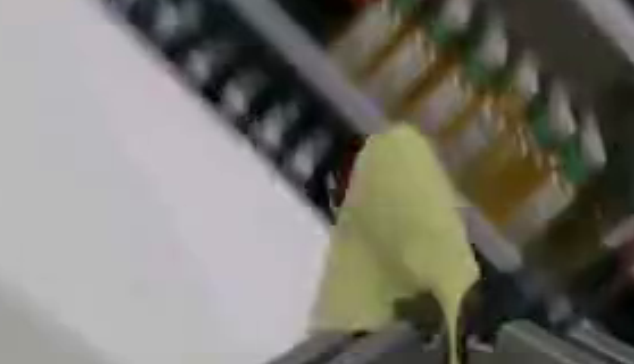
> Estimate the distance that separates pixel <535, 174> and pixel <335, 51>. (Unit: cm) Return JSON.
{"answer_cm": 35.2}
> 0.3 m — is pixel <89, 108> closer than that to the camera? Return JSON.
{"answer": false}
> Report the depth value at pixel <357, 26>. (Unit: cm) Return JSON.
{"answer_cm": 107.7}
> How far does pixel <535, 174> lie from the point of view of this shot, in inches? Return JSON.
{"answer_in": 43.6}
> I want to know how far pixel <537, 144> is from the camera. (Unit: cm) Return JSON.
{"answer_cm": 110.0}
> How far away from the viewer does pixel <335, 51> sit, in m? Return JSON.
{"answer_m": 1.100}
